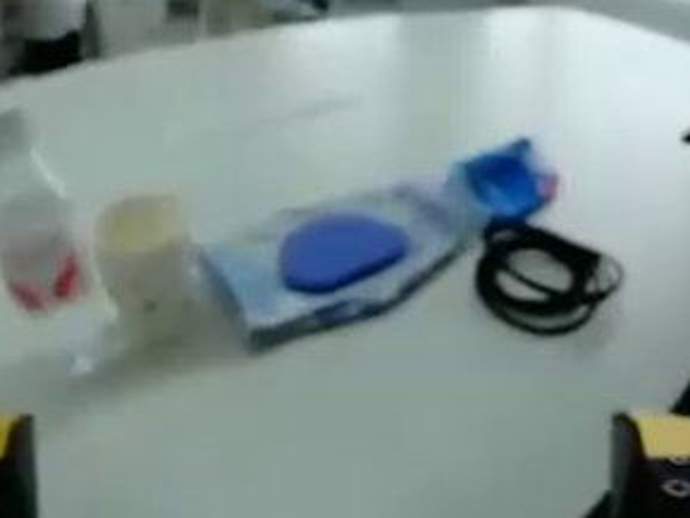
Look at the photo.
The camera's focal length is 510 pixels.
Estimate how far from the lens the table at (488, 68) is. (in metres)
0.927 meters
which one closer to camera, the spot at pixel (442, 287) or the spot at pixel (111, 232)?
The spot at pixel (111, 232)
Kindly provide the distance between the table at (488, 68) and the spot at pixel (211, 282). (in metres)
0.776 meters
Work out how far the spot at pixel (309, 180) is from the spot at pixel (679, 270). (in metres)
0.382 meters
